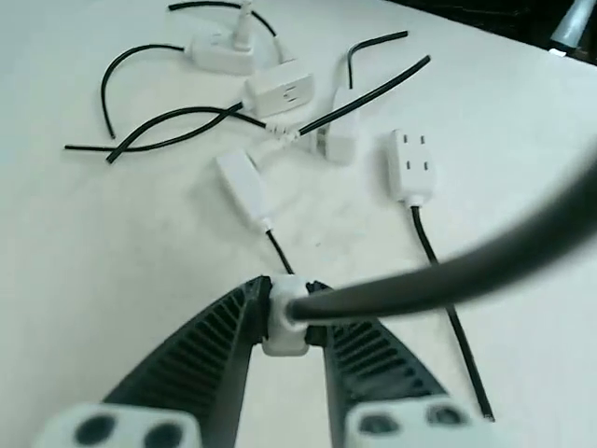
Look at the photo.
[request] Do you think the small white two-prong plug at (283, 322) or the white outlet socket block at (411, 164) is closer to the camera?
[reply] The small white two-prong plug.
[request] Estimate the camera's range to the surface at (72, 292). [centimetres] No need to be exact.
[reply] 24cm.
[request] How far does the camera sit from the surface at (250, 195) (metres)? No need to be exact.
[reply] 0.25m.
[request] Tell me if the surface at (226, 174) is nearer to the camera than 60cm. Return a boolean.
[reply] True
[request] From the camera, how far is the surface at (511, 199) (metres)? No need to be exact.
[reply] 0.30m.
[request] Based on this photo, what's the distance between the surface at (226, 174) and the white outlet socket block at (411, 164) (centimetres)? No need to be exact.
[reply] 12cm.
